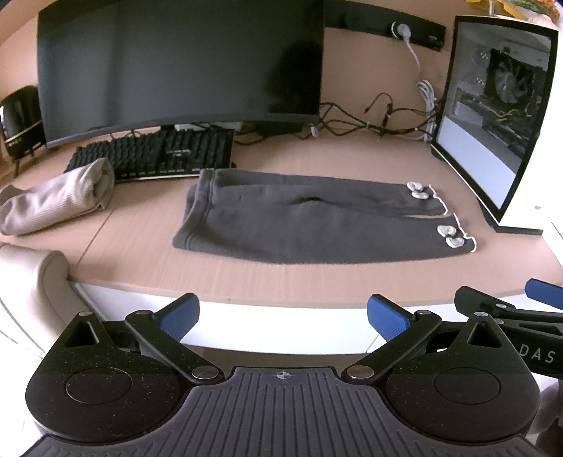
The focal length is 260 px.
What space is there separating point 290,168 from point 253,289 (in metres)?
0.284

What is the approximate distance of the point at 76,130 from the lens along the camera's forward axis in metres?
0.470

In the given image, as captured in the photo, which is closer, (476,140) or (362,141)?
(476,140)

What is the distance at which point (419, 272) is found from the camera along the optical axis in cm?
31.3

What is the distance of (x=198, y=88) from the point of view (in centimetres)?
43.4

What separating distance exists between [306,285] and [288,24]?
0.432 metres

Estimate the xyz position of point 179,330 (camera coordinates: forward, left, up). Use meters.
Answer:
(0.110, 0.045, -0.045)

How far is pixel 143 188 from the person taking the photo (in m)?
0.448

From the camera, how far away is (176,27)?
35.3 cm

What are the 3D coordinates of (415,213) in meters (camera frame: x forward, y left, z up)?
(0.399, -0.230, 0.031)

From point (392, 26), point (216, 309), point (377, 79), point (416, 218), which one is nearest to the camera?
point (216, 309)

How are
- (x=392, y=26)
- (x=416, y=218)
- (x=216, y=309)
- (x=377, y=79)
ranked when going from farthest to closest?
1. (x=377, y=79)
2. (x=392, y=26)
3. (x=416, y=218)
4. (x=216, y=309)

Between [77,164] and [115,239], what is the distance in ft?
0.983

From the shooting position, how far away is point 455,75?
44.5 cm

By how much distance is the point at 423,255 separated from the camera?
0.329 meters

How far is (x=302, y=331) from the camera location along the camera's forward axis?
0.326 meters

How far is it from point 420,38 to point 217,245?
68.9 cm

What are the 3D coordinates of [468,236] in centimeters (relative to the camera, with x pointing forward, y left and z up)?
(33.9, -30.3, -0.6)

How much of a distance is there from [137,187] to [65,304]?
0.262 m

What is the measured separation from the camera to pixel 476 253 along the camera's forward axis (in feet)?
1.100

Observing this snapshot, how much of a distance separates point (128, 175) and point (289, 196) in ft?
1.086

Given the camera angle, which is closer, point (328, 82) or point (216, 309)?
point (216, 309)
